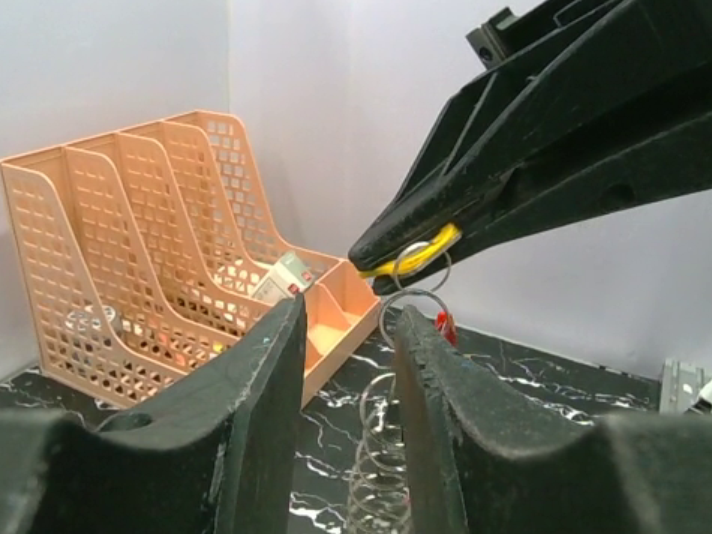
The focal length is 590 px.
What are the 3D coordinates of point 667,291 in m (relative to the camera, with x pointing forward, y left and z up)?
(0.771, -0.411, -0.032)

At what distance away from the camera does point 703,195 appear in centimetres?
70.6

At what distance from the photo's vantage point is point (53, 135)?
28.75 inches

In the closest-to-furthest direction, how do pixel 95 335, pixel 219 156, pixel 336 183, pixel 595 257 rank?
pixel 95 335
pixel 595 257
pixel 219 156
pixel 336 183

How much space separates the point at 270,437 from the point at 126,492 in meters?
0.050

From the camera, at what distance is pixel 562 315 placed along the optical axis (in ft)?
2.800

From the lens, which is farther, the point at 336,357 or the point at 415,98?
the point at 415,98

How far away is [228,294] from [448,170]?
61.5cm

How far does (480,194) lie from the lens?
172 mm

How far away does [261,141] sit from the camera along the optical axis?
98.5 cm

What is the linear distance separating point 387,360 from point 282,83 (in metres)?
0.463

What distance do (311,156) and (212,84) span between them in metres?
0.199

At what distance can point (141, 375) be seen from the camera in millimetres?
653

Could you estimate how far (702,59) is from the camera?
13.0 cm

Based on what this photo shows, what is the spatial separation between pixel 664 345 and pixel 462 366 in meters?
0.813

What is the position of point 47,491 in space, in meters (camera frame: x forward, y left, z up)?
(0.035, 0.018, -0.013)

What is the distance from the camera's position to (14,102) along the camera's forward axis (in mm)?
677

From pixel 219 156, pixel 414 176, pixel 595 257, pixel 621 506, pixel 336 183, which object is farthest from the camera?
pixel 336 183

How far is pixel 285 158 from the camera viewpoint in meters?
0.972

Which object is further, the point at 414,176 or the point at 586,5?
the point at 414,176

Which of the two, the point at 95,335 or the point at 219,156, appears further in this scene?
the point at 219,156

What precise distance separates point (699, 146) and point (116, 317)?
705mm

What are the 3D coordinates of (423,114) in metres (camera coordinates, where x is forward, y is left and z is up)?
(0.828, -0.096, 0.217)
